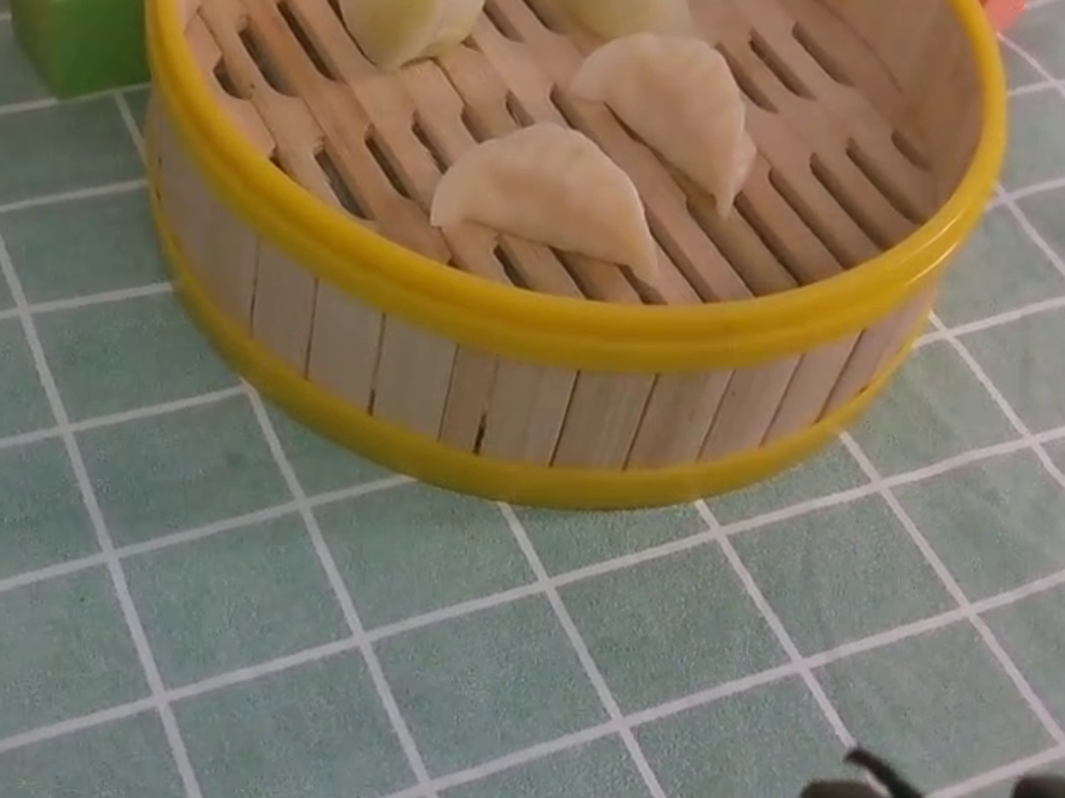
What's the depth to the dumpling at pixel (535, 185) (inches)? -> Its depth is about 15 in.
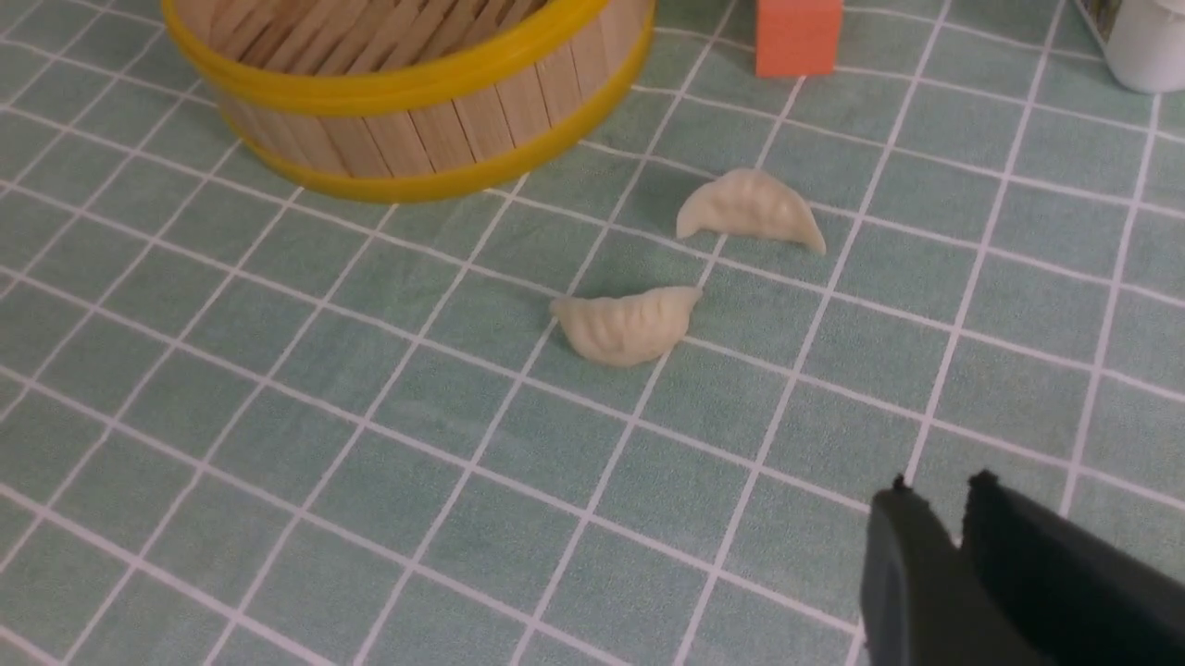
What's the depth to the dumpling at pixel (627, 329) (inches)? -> Its depth is about 12 in.
